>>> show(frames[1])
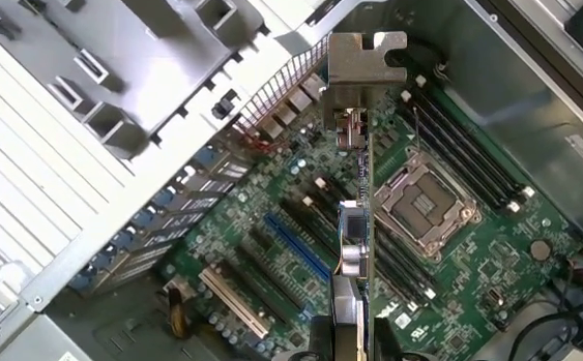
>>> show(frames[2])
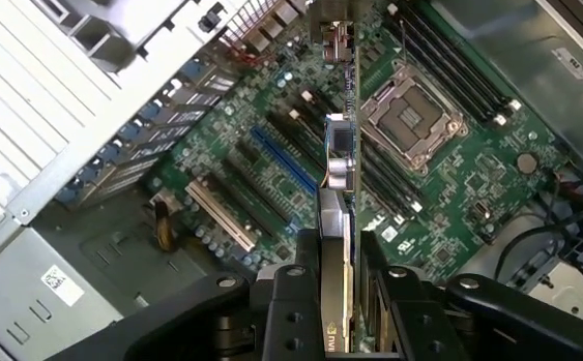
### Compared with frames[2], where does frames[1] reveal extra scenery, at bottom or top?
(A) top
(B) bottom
A

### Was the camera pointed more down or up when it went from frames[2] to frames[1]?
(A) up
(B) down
A

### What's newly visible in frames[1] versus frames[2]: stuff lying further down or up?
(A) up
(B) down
A

